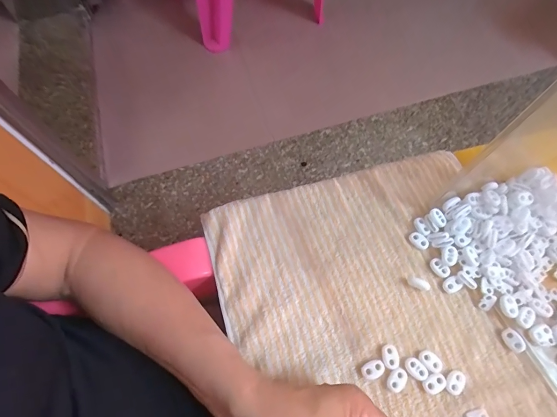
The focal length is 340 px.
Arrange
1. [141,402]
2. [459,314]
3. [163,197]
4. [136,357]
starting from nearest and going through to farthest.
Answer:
[141,402] < [136,357] < [459,314] < [163,197]

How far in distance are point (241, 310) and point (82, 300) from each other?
5.84 inches

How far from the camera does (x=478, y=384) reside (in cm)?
32.0

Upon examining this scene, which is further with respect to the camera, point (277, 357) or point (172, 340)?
point (277, 357)

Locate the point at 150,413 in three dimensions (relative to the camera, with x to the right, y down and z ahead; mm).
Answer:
(-105, 168, 275)

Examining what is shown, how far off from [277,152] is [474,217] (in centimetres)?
74.9

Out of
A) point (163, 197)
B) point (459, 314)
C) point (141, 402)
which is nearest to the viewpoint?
point (141, 402)

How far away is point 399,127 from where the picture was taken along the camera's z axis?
1.083 meters

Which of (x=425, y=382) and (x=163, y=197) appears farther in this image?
(x=163, y=197)

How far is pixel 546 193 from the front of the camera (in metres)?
0.365

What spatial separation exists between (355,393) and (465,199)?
24.2 centimetres

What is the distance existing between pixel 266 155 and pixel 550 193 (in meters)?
0.773

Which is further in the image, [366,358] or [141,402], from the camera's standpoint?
[366,358]

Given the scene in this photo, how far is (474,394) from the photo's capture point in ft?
1.033

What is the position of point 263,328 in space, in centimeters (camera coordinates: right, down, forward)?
(-1.6, 12.2, 34.2)

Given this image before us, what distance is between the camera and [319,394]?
10.25 inches

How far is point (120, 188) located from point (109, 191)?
0.029 m

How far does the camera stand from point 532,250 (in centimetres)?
36.4

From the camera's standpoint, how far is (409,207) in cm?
39.8

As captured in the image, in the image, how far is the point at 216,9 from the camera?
134.8cm

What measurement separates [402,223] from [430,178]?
0.220ft

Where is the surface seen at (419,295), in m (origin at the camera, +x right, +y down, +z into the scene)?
(0.150, 0.092, 0.357)

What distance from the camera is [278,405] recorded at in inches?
9.72
